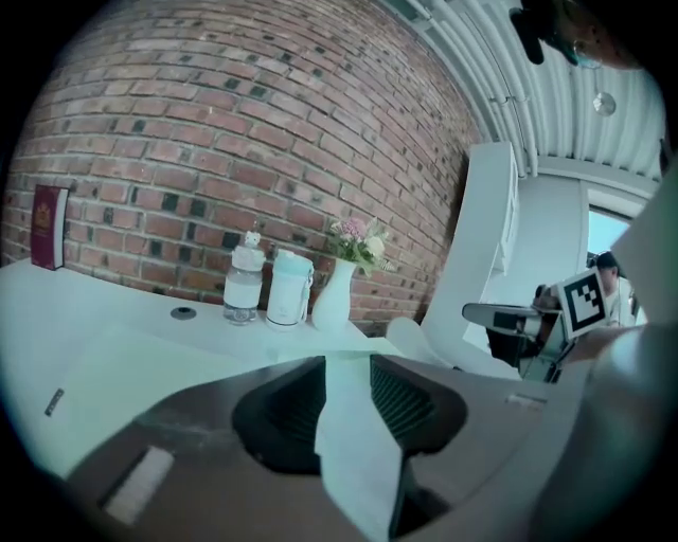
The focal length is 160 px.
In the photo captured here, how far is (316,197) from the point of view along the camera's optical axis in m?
0.424

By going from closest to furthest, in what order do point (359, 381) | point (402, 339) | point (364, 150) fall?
point (359, 381), point (364, 150), point (402, 339)

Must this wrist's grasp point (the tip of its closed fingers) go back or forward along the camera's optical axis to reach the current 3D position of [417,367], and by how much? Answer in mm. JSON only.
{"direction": "back", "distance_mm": 38}

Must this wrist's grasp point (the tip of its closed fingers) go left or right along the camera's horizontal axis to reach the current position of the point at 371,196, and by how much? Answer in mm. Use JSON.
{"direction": "right", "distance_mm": 85}

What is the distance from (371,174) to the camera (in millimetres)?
486

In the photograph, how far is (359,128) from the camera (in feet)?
1.349

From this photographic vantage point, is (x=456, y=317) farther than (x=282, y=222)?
Yes

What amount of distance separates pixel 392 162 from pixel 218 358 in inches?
29.44

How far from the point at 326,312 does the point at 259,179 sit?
382mm

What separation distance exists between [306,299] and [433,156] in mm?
864

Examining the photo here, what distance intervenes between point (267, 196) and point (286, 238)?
0.403 feet

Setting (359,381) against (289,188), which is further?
(289,188)

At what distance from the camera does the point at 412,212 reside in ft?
2.090

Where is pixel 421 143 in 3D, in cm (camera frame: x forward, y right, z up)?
(55.2, 34.4, 59.2)

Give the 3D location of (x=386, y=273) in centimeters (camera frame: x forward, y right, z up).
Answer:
(65.8, 17.6, 0.6)

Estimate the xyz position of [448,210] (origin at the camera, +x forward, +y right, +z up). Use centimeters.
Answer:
(78.6, 60.0, 37.6)

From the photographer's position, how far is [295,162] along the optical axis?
363 mm

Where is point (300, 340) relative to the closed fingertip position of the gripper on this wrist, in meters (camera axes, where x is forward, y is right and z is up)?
(0.236, -0.110, -0.098)

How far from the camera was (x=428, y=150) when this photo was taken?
0.585 meters

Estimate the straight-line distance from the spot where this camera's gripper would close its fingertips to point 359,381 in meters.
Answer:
0.217

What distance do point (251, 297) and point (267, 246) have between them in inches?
6.07

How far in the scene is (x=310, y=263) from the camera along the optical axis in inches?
13.86

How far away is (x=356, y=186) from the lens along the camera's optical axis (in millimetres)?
475

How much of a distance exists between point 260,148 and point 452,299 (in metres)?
0.974

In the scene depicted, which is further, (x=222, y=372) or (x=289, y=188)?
(x=289, y=188)

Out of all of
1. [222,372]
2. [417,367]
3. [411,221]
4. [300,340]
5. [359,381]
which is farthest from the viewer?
[411,221]

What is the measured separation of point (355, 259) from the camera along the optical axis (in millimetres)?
380
